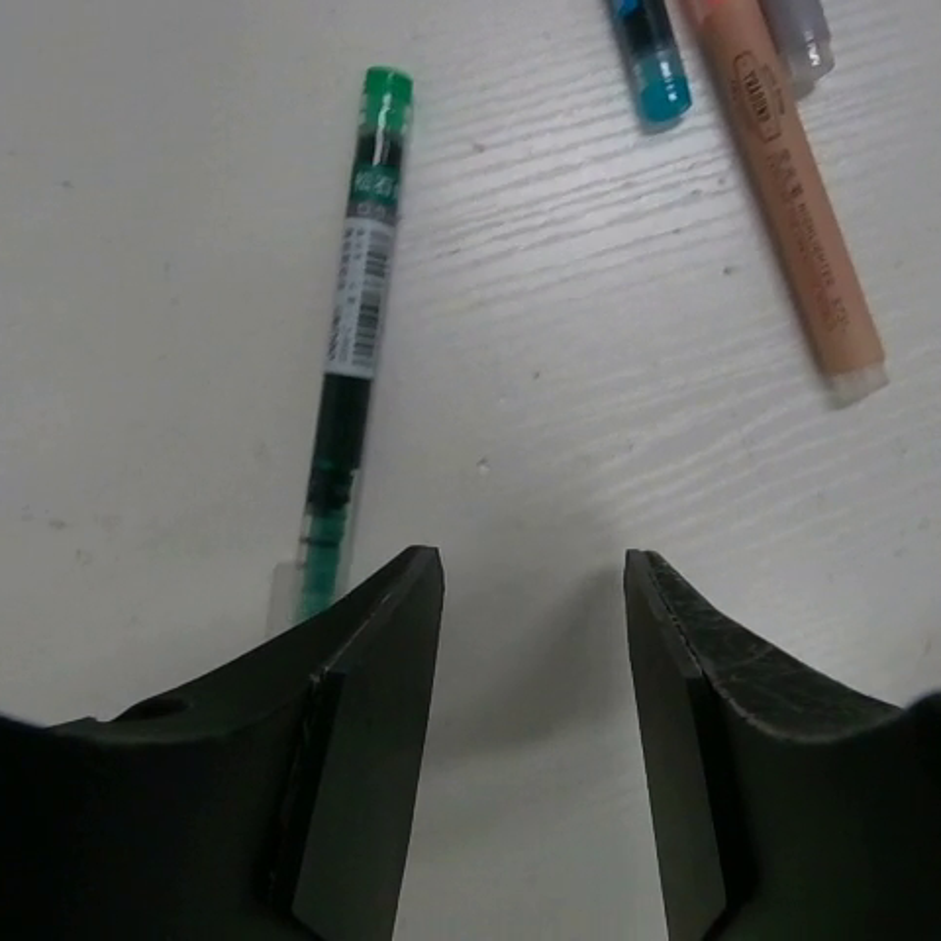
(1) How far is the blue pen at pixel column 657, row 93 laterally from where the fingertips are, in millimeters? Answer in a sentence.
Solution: The TCP must translate sideways to align with the blue pen at pixel column 657, row 93, by 25 millimeters right.
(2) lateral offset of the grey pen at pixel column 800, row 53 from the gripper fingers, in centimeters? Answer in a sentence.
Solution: The side offset from the fingertips to the grey pen at pixel column 800, row 53 works out to 5.3 centimeters right.
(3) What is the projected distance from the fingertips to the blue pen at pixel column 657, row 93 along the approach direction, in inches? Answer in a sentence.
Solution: Depth-wise, along the approach, the blue pen at pixel column 657, row 93 lies in front of the fingers by 2.7 inches.
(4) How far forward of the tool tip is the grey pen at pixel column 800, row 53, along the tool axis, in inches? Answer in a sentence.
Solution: The along-axis distance from the fingertips to the grey pen at pixel column 800, row 53 works out to 3.0 inches.
